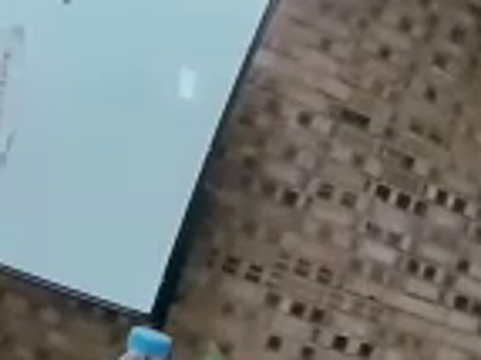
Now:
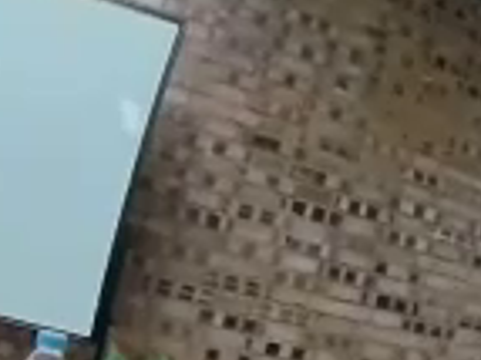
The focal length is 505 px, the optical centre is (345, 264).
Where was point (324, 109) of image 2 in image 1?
[419, 88]
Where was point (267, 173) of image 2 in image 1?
[353, 151]
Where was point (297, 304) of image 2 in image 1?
[371, 297]
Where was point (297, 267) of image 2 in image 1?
[375, 256]
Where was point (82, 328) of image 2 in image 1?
[141, 304]
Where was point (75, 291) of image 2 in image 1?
[138, 261]
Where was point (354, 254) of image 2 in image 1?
[437, 248]
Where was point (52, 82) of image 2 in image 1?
[132, 26]
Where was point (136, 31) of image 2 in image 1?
out of view
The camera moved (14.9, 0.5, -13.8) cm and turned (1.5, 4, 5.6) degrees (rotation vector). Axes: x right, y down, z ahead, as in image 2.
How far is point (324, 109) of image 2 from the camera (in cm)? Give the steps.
Match in image 1: (419, 88)
Lens distortion: too large to triangulate
Depth by eye ≈ 176.3 cm
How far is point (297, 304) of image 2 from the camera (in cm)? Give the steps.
Match in image 1: (371, 297)
Lens distortion: small
Corrected for the turn = (371, 297) rotated by (-1.5, -4, -5.6) degrees = (340, 309)
Shift in x = 340 - 297 = 43 px
Pixels from centre = 340 - 345 = -5 px
Depth = (focal length * move right - pixels from centre * move ahead) / shift = (505 * 14.9 - (-5) * (-13.8)) / 43 = (7524.5 - 69) / 43 = 7455.5 / 43 = 173.4 cm
